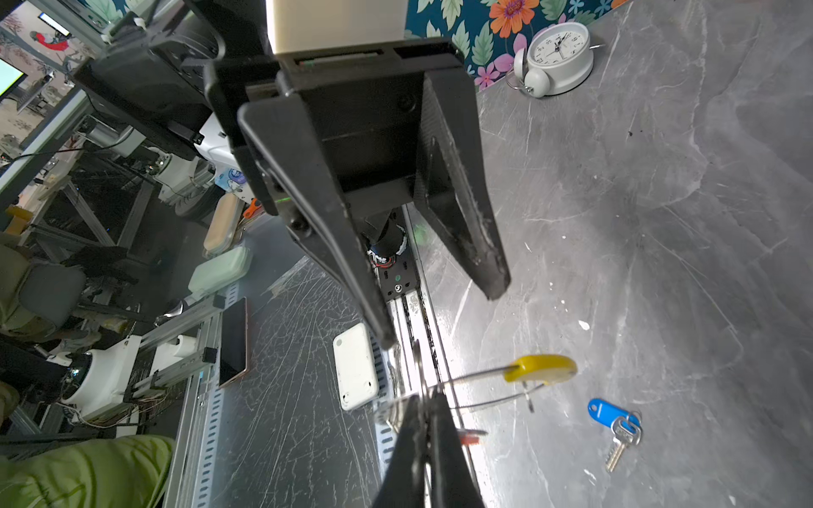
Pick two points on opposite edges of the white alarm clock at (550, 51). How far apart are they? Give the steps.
True span ≈ 12.5 cm
Opposite edges: (540, 31), (570, 89)
Span in pixels = √((570 − 540)² + (89 − 31)²) = 65 px
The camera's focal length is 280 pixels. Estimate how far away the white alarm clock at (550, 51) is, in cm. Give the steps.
Distance = focal length × true span ÷ span in pixels = 280 × 12.5 ÷ 65 = 53.8 cm
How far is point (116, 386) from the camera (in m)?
0.663
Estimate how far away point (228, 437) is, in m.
0.522
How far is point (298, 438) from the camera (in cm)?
46.1
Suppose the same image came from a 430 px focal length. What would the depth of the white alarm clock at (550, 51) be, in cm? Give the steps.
Distance = focal length × true span ÷ span in pixels = 430 × 12.5 ÷ 65 = 82.7 cm
